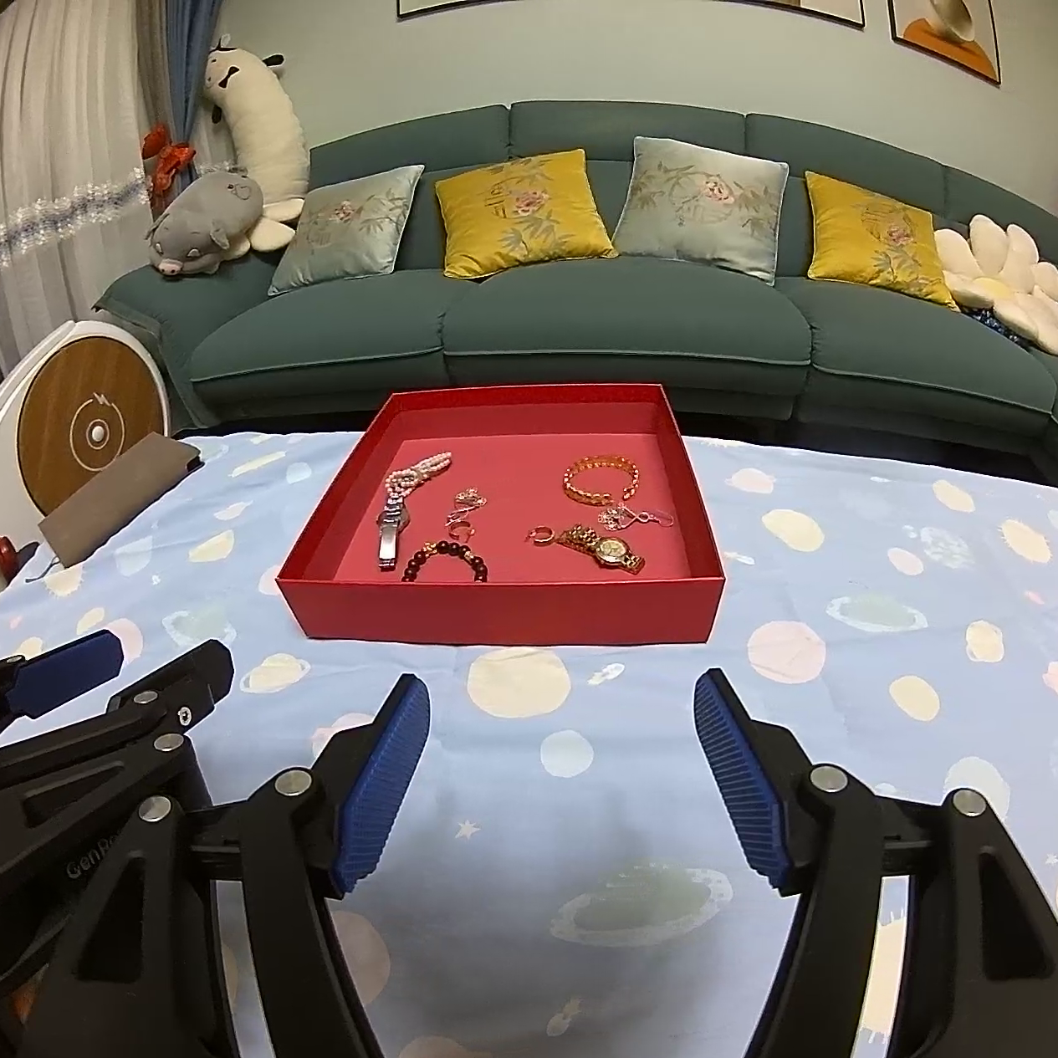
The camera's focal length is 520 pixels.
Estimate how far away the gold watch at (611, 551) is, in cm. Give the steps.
Physical size ≈ 5.9 cm
Edge pixels: (560, 534), (644, 563)
Apparent size = √((644 - 560)² + (563 - 534)²) = 89 px
Depth = focal length · physical size / apparent size = 520 · 5.9 / 89 = 34.5 cm
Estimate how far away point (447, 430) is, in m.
0.454
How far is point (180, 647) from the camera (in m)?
0.276
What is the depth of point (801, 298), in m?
0.916
